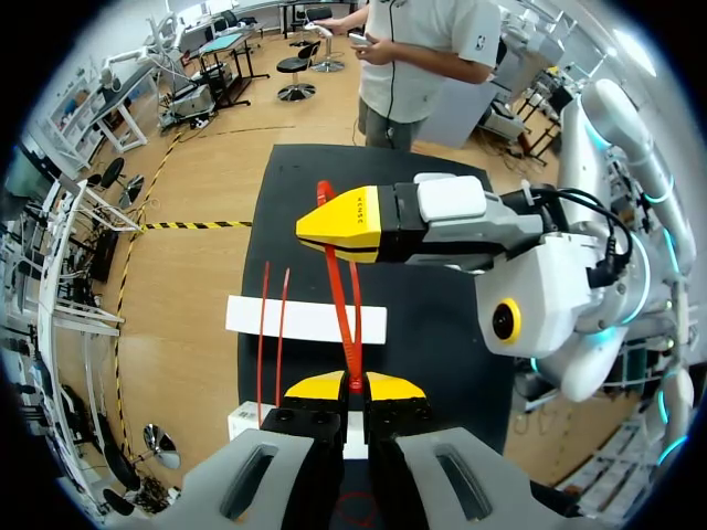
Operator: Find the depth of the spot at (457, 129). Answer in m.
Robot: 1.498
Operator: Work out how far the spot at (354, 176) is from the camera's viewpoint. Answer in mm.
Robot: 585
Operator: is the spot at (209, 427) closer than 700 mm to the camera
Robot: No
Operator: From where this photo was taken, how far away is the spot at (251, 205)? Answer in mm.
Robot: 1359
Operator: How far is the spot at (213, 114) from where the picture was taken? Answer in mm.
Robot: 1538
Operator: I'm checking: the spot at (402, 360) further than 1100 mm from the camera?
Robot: No
